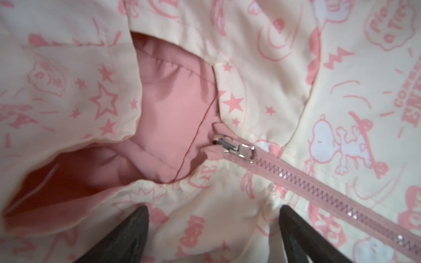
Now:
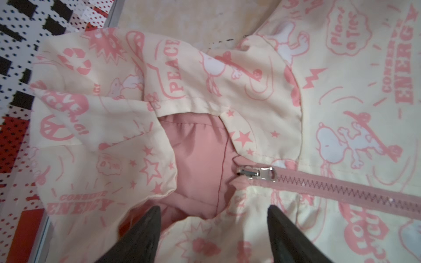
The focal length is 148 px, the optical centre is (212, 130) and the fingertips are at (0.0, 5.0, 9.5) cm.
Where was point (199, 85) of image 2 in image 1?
[200, 7]
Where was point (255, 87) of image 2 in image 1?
[272, 38]
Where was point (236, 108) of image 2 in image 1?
[236, 63]
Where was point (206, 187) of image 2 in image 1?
[171, 146]
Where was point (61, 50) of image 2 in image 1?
out of view
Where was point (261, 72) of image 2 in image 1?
[283, 24]
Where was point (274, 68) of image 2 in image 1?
[302, 24]
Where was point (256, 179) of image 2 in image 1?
[233, 153]
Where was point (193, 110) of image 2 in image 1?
[183, 43]
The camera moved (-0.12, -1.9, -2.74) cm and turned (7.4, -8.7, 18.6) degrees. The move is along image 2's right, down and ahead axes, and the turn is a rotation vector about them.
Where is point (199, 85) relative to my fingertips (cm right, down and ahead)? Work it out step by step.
In image 1: (200, 7)
Lens distortion: small
Without the rotation = (200, 7) rotated by (-7.4, 8.7, -18.6) degrees = (190, 43)
Shift in y = 43 - 85 = -42 px
Pixels from centre = 43 - 130 = -87 px
Depth = (focal length * move down - pixels from centre * move ahead) / shift = (148 * (-1.9) - (-87) * (-2.74)) / (-42) = (-281.2 - 238.38) / (-42) = -519.58 / (-42) = 12.4 cm
Right of the camera: about -1.1 cm
Down from the camera: about -3.5 cm
From the fingertips = (right, down, depth) - fingertips = (-1.1, -3.5, 12.4) - (0.0, 5.0, 9.5) = (-1.1, -8.5, 2.9) cm
Between the fingers? no
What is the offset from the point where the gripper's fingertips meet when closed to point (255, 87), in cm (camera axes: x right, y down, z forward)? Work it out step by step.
In image 1: (272, 38)
Lens distortion: small
Without the rotation = (272, 38) rotated by (-7.4, 8.7, -18.6) degrees = (264, 41)
Shift in y = 41 - 87 = -46 px
Pixels from centre = 41 - 130 = -89 px
Depth = (focal length * move down - pixels from centre * move ahead) / shift = (148 * (-1.9) - (-89) * (-2.74)) / (-46) = (-281.2 - 243.86) / (-46) = -525.06 / (-46) = 11.4 cm
Right of the camera: about 3.3 cm
Down from the camera: about -3.0 cm
From the fingertips = (right, down, depth) - fingertips = (3.3, -3.0, 11.4) - (0.0, 5.0, 9.5) = (3.3, -8.0, 1.9) cm
Between the fingers? no
